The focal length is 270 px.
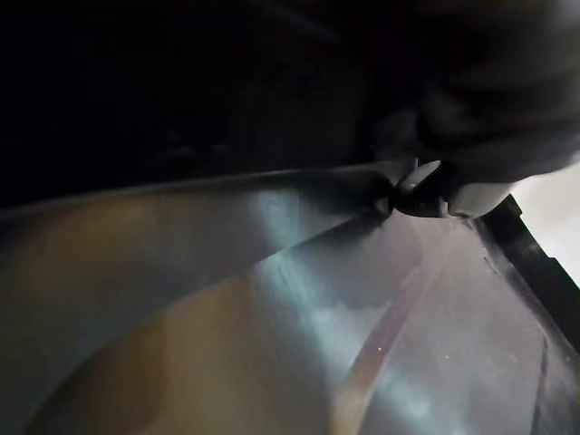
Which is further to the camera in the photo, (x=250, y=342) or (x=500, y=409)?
(x=500, y=409)

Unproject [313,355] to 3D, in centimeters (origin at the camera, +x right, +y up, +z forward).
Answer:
(0.4, -3.7, 7.8)

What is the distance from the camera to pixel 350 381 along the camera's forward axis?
0.081 meters

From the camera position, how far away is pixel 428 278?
12.0cm

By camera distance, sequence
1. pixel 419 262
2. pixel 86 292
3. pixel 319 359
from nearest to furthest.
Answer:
1. pixel 86 292
2. pixel 319 359
3. pixel 419 262

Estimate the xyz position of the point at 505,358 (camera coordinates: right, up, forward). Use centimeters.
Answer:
(8.5, -5.4, 11.2)

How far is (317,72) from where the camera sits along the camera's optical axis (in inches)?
2.68

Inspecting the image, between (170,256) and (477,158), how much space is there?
0.078 m

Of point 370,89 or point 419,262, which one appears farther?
point 419,262

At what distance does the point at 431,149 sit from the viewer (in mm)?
75

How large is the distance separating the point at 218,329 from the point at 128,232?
0.101 feet

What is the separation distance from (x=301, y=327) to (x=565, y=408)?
135 mm

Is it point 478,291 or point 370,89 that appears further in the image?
point 478,291

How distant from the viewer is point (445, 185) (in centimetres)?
8.1

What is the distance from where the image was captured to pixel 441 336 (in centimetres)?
10.5

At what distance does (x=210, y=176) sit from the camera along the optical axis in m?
0.066

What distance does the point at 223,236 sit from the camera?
72 mm

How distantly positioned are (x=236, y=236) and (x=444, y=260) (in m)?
0.103

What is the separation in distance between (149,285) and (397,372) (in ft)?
0.263

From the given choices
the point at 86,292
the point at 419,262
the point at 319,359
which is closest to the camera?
the point at 86,292

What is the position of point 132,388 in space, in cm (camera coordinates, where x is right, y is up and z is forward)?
(-2.8, -2.7, 4.6)

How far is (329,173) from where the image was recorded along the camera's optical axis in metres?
0.090

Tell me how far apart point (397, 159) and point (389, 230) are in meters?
0.035
